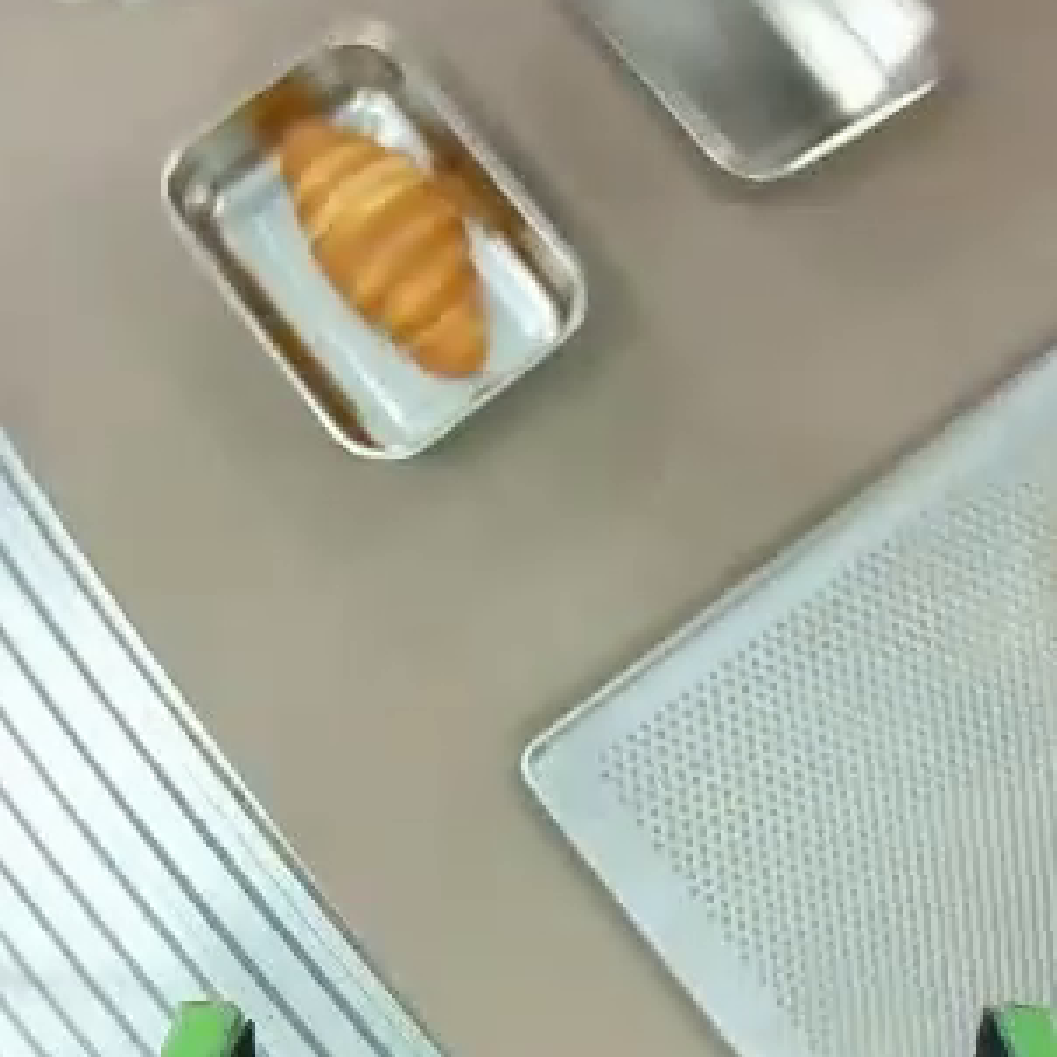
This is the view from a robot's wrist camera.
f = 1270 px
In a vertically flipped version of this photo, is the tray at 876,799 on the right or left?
right
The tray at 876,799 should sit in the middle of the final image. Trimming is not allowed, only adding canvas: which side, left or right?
right
